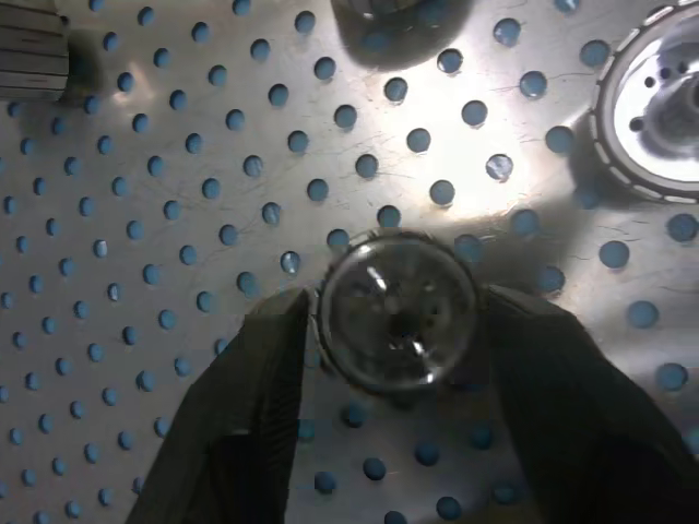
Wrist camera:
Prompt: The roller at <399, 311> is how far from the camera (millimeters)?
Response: About 99 mm

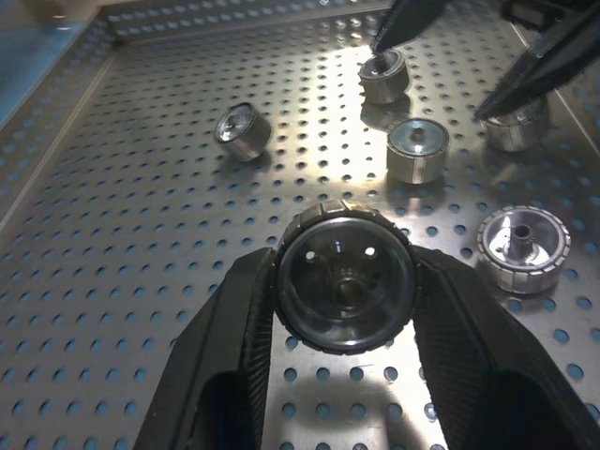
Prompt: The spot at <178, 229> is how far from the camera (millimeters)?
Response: About 238 mm

